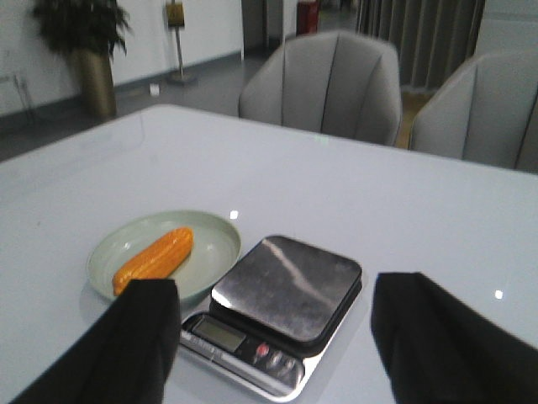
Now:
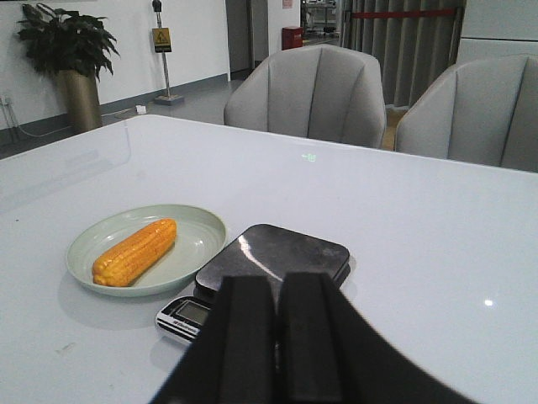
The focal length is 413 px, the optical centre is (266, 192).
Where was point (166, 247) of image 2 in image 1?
[182, 256]
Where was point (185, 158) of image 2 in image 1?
[199, 156]
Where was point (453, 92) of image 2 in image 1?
[471, 87]
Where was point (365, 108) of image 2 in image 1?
[380, 102]
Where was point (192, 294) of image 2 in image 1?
[208, 308]
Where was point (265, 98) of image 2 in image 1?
[279, 88]
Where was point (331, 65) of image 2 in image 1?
[347, 54]
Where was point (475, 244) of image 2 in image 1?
[486, 258]
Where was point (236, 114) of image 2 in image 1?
[250, 105]
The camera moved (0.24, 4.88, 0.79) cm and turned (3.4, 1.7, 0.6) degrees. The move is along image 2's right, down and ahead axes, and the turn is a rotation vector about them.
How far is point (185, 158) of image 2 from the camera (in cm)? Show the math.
Same point in image 1: (199, 156)
Lens distortion: small
Without the rotation = (199, 156) rotated by (-3.4, -1.7, -0.6) degrees = (186, 181)
Parallax in y = 181 − 158 = 23 px
Pixels from centre = 181 − 192 = -11 px
Depth = (focal length × move down − pixels from centre × move ahead) / parallax = (413 × 4.88 − (-11) × 0.79) / 23 = (2015.44 − (-8.69)) / 23 = 2024.13 / 23 = 88.0 cm
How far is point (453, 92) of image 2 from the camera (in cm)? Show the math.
Same point in image 1: (471, 87)
Lens distortion: small
Without the rotation = (471, 87) rotated by (-3.4, -1.7, -0.6) degrees = (452, 112)
Parallax in y = 112 − 92 = 20 px
Pixels from centre = 112 − 192 = -80 px
Depth = (focal length × move down − pixels from centre × move ahead) / parallax = (413 × 4.88 − (-80) × 0.79) / 20 = (2015.44 − (-63.2)) / 20 = 2078.64 / 20 = 103.9 cm
